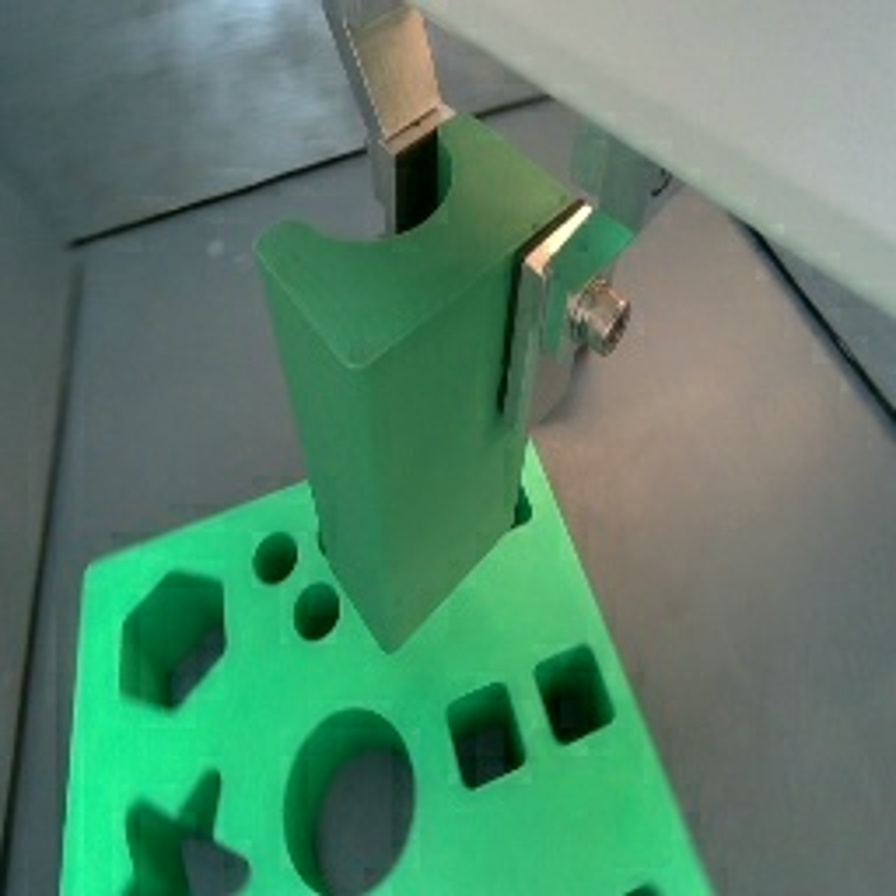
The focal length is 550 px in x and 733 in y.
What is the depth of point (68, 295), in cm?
44.5
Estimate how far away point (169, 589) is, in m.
0.27
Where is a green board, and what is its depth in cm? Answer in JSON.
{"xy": [575, 796], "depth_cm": 21.1}
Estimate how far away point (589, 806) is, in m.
0.21
